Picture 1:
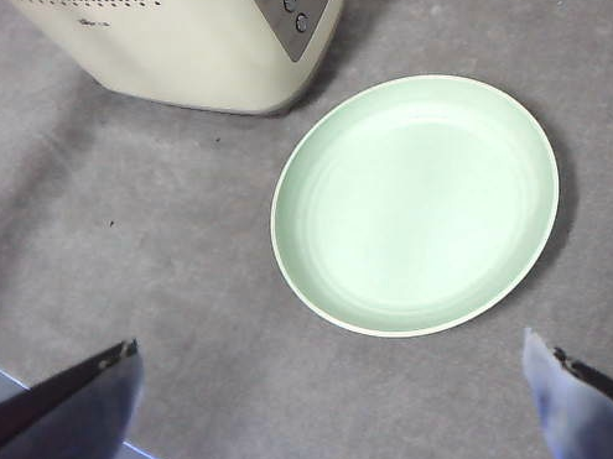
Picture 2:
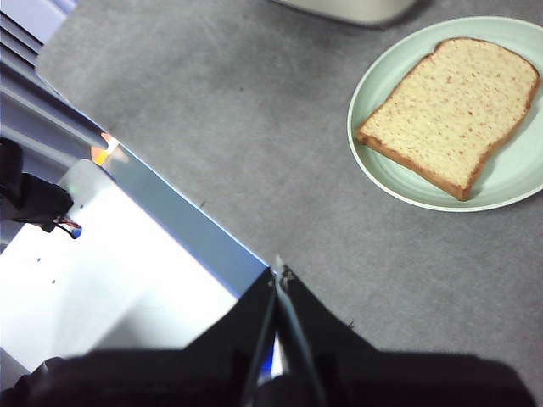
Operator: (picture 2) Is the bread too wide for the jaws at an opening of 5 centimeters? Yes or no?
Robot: Yes.
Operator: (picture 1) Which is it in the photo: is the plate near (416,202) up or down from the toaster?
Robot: down
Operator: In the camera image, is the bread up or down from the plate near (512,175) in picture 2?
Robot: up
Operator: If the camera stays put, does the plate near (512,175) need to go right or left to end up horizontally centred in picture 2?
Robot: left
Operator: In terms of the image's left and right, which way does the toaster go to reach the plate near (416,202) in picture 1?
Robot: right
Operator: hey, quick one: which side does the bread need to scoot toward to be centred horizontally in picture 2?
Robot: left
